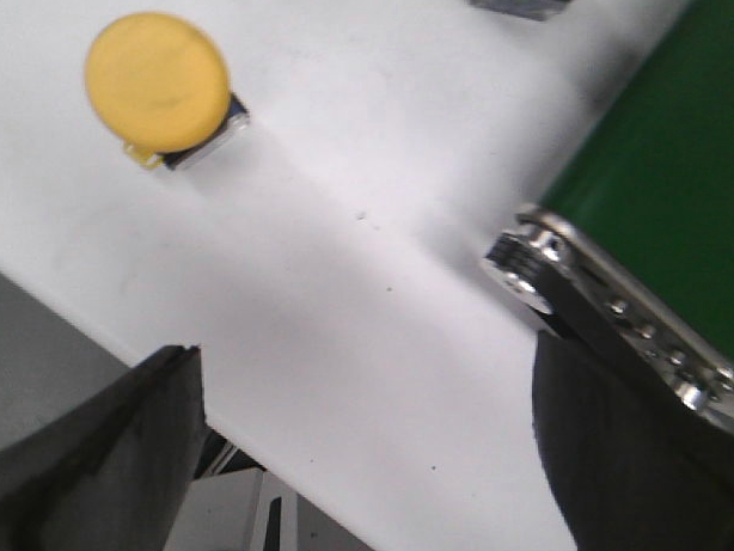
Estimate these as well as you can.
Point [260, 204] appears at a camera distance of 23.9cm.
The distance from point [539, 144] to point [260, 204] is 12.4cm.
The distance between the lens and point [532, 126] is 25.4cm.
Comparing point [163, 20] and point [649, 420], the smaller distance from the camera belongs to point [649, 420].
From where the picture was taken, point [539, 144] is about 25.5cm away.
